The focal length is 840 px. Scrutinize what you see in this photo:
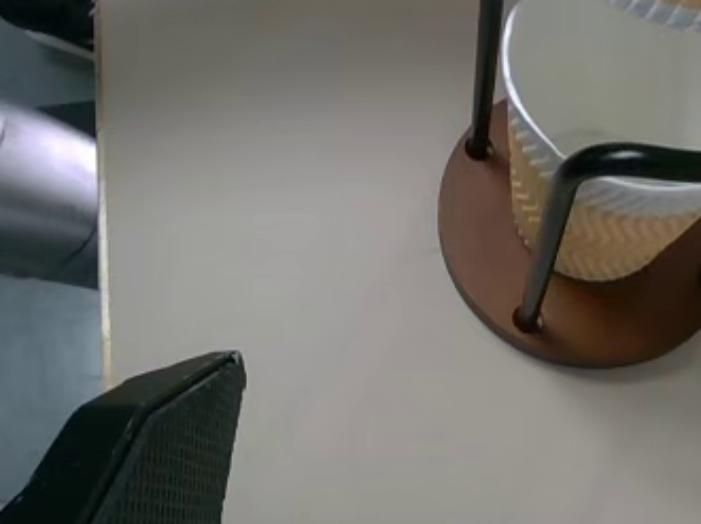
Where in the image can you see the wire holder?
(593,321)

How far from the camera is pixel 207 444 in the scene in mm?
92

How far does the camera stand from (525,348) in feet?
0.90

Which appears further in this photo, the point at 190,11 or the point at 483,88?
the point at 190,11

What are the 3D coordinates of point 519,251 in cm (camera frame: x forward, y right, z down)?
(28.2, 5.7, -0.3)

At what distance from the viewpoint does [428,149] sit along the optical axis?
307mm

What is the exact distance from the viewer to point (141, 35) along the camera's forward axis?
1.088ft

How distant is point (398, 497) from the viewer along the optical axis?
26.9cm

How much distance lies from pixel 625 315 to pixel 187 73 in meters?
0.18

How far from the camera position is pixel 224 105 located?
319mm

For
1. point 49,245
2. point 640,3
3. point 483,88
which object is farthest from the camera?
point 49,245

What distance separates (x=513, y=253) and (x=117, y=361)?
137mm

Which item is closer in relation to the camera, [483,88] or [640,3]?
[640,3]

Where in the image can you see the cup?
[642,83]

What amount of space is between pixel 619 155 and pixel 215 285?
0.17 m

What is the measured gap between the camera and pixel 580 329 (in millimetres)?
271

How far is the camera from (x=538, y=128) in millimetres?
202

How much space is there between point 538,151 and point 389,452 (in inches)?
4.61

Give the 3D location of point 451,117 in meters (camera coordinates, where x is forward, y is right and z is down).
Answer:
(0.310, 0.038, -0.053)
